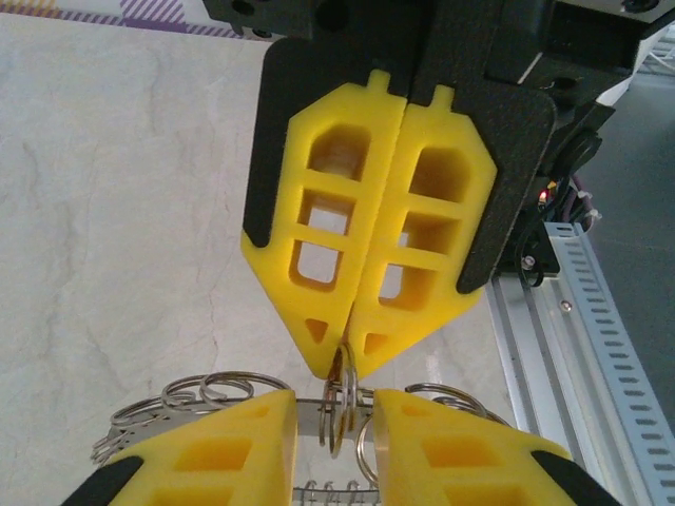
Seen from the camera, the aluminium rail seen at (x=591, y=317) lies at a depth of 382 millimeters.
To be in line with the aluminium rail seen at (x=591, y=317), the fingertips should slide 241 millimeters right.
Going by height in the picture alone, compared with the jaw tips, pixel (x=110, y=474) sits lower.
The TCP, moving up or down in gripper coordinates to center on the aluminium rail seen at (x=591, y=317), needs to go 148 millimeters down.
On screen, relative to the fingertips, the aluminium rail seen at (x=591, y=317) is higher.
